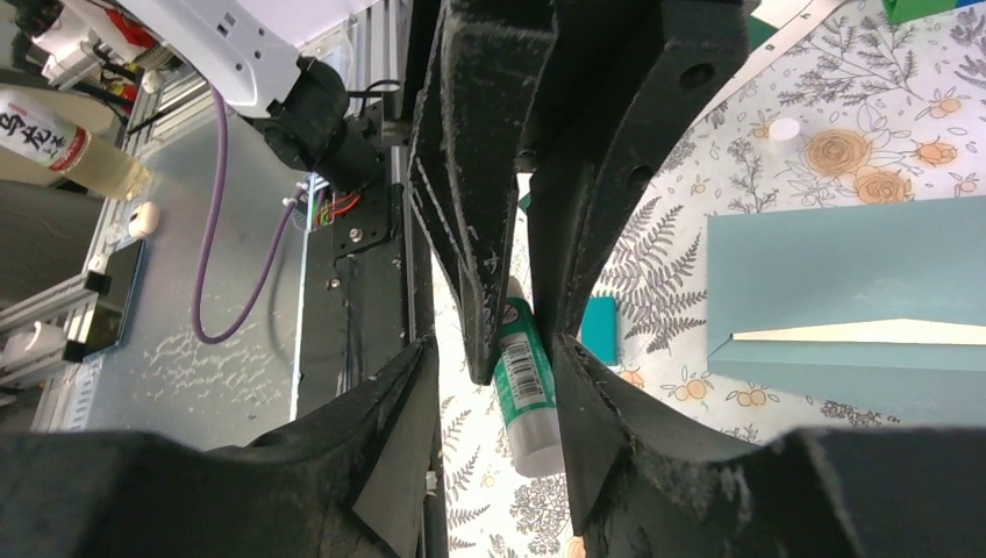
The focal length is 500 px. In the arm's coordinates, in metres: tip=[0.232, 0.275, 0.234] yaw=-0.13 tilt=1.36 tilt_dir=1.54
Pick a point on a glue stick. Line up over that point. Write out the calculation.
Glue stick: pixel (522, 377)
Where the gripper would land: (516, 361)
Gap right in the image ≈ 0.003 m
Gap up in the image ≈ -0.006 m
Image right, in the arm's axes = (cos(yaw), sin(yaw)) = (cos(-0.13), sin(-0.13)) = (0.992, -0.130)
Image up, in the arm's axes = (-sin(yaw), cos(yaw)) = (0.130, 0.992)
Move = gap right × image right + gap up × image up = 0.003 × (0.992, -0.130) + (-0.006) × (0.130, 0.992) = (0.002, -0.006) m
Goal = tip + move = (0.232, 0.275) + (0.002, -0.006) = (0.234, 0.269) m
Distance to move = √(0.002² + (-0.006)²) = 0.006 m
Already lined up (within 0.02 m)? 0.006 < 0.02, so yes
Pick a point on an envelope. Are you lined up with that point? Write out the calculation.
Envelope: pixel (847, 285)
Where the gripper would land: (516, 361)
Gap right in the image ≈ 0.142 m
Gap up in the image ≈ 0.092 m
Image right, in the arm's axes = (cos(yaw), sin(yaw)) = (cos(-0.13), sin(-0.13)) = (0.992, -0.130)
Image up, in the arm's axes = (-sin(yaw), cos(yaw)) = (0.130, 0.992)
Move = gap right × image right + gap up × image up = 0.142 × (0.992, -0.130) + 0.092 × (0.130, 0.992) = (0.153, 0.073) m
Goal = tip + move = (0.232, 0.275) + (0.153, 0.073) = (0.385, 0.348) m
Distance to move = √(0.153² + 0.073²) = 0.170 m
Lined up (within 0.02 m)? 0.170 ≥ 0.02, so no
